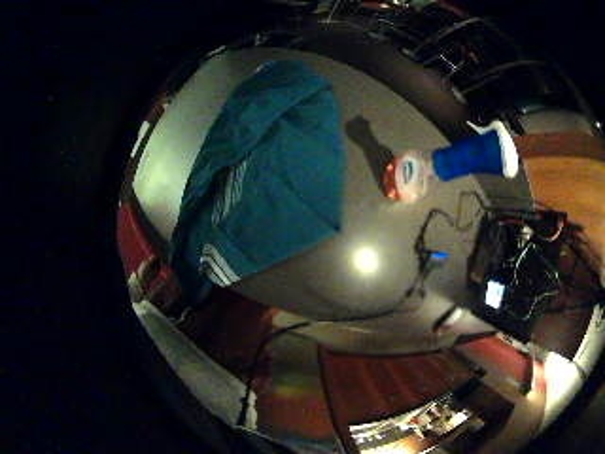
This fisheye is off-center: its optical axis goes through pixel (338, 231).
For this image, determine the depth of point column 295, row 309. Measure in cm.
around 30.2 centimetres
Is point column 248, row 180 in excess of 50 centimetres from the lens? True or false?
false
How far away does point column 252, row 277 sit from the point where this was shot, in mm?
around 275 millimetres
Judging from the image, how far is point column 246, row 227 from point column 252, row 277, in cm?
around 11.0 centimetres
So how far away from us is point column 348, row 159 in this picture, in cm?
around 28.4 centimetres
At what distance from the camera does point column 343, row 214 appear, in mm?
around 297 millimetres
